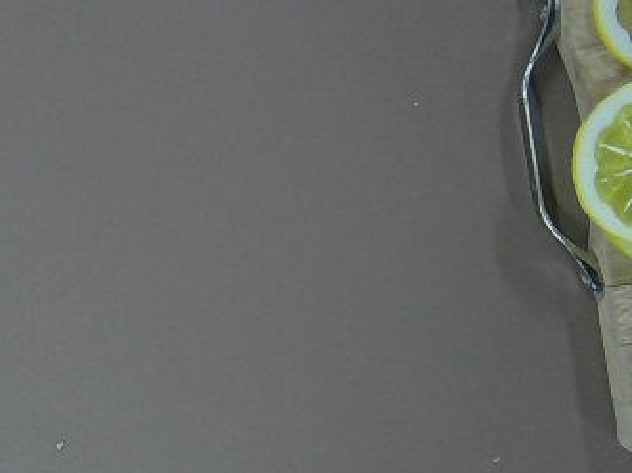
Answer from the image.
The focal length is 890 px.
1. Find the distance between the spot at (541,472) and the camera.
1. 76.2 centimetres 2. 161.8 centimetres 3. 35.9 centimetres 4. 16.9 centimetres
3.
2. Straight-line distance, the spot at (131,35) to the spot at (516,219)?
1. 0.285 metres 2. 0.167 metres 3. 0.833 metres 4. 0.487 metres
2.
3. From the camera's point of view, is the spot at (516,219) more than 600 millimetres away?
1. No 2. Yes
1.
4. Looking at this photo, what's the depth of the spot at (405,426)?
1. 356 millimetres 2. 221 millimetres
1.
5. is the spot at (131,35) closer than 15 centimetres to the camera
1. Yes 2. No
2.
